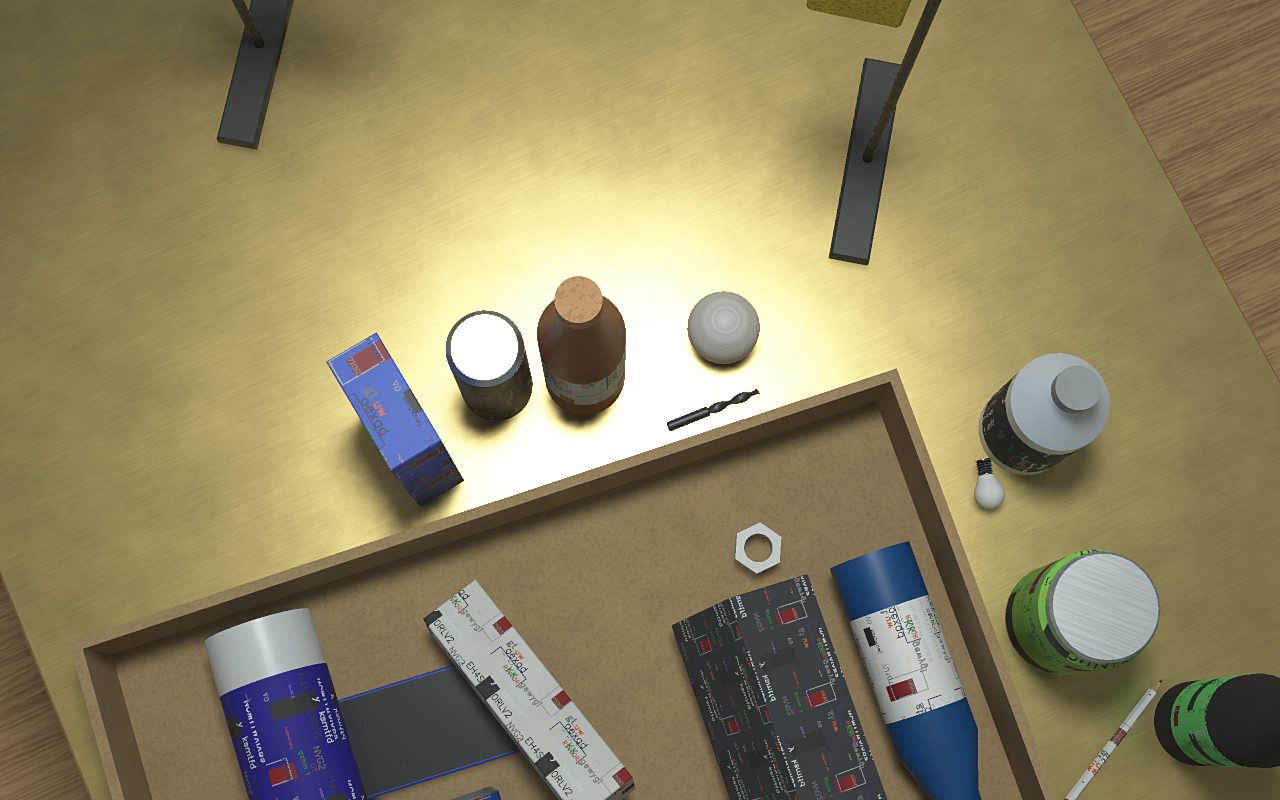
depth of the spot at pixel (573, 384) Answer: about 1.22 meters
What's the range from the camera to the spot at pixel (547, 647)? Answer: about 1.29 meters
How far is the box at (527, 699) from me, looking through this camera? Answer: about 1.22 meters
